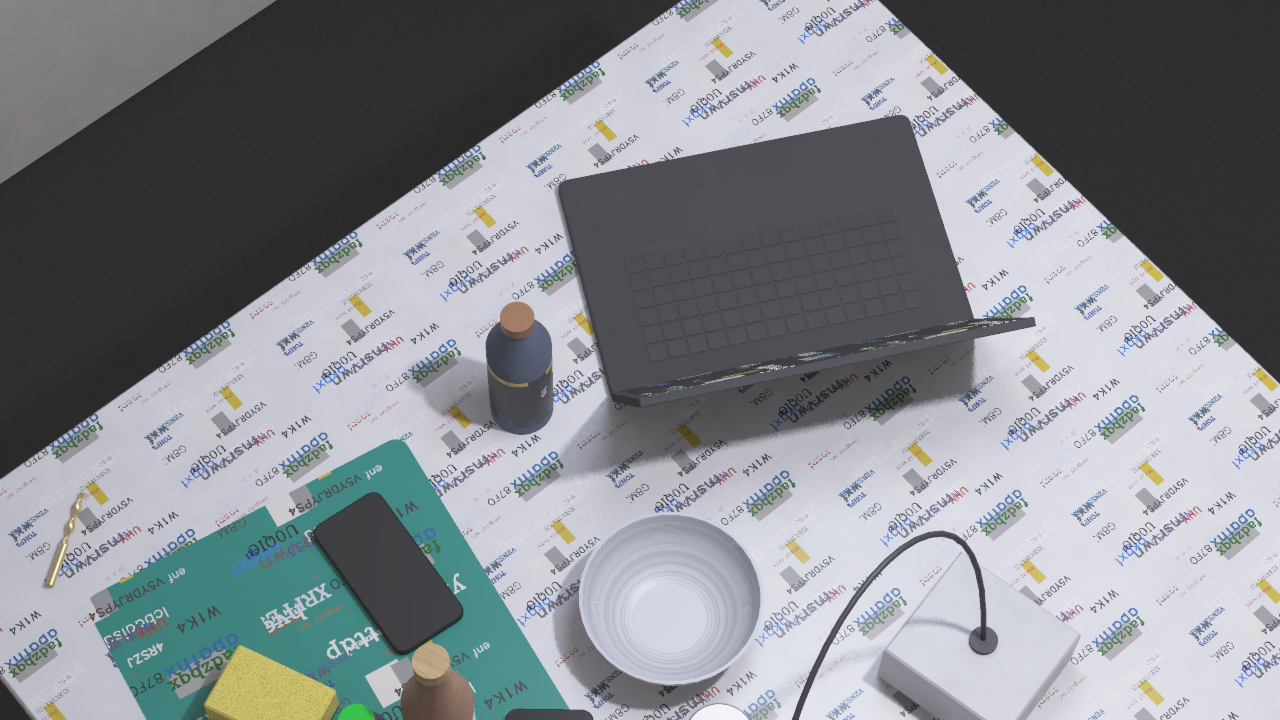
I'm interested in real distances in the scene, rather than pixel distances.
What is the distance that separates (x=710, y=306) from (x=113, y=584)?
60.5cm

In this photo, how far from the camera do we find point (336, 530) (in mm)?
2509

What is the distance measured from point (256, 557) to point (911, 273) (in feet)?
2.190

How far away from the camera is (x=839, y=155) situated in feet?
8.820

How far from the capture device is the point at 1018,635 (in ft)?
7.915

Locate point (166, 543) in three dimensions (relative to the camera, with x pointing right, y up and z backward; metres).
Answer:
(-0.427, -0.165, -2.510)

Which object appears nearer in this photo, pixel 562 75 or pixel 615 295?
pixel 615 295

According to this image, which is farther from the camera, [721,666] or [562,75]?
[562,75]

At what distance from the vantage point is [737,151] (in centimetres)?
268.9

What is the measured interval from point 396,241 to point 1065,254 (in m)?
0.638

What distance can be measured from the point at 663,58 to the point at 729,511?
1.608 feet

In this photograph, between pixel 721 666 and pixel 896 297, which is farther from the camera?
pixel 896 297

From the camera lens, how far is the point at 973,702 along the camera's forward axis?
2.384 meters

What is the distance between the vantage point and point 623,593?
248.6 cm

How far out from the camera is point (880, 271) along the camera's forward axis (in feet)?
8.631

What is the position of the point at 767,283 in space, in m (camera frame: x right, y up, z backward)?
(0.120, 0.072, -2.624)

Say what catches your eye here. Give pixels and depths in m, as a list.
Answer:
- bottle (520,371): 2.449 m

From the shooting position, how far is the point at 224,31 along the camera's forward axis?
148.60 inches
